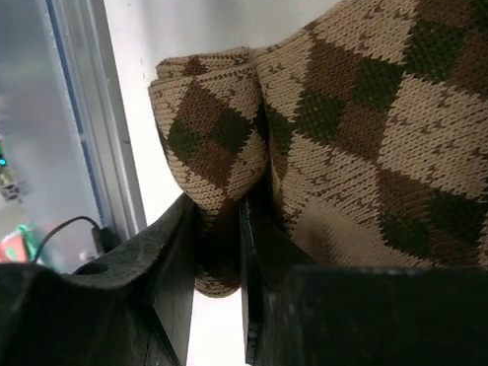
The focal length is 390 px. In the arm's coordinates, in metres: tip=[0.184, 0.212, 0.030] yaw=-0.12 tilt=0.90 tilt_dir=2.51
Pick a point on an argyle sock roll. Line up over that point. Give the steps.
Argyle sock roll: pixel (401, 103)
Going straight down, the gripper lands at: (258, 178)
Error right in the image ≈ 0.060 m
Error up in the image ≈ 0.054 m
Image right, in the arm's axes = (cos(yaw), sin(yaw)) = (cos(-0.12), sin(-0.12)) = (0.993, -0.120)
Image up, in the arm's axes = (-sin(yaw), cos(yaw)) = (0.120, 0.993)
Move = error right × image right + error up × image up = 0.060 × (0.993, -0.120) + 0.054 × (0.120, 0.993) = (0.066, 0.046) m
Goal = tip + move = (0.184, 0.212) + (0.066, 0.046) = (0.250, 0.258) m
Distance to move = √(0.066² + 0.046²) = 0.080 m
Lined up before the move (within 0.02 m)? 0.080 ≥ 0.02, so no
